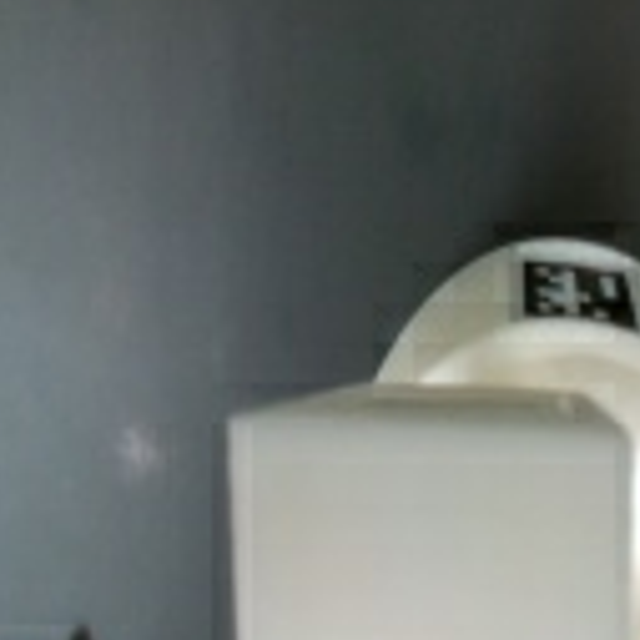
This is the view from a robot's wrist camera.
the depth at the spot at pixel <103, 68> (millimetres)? 179 mm, roughly.
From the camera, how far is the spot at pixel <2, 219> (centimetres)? Close to 19.1 cm.
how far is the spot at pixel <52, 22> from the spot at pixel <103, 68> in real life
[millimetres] Estimated: 12 mm.
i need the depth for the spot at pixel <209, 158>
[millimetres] I'd estimate 178 mm.
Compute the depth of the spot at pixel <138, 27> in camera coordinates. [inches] About 6.9 in.
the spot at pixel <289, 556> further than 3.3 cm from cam yep
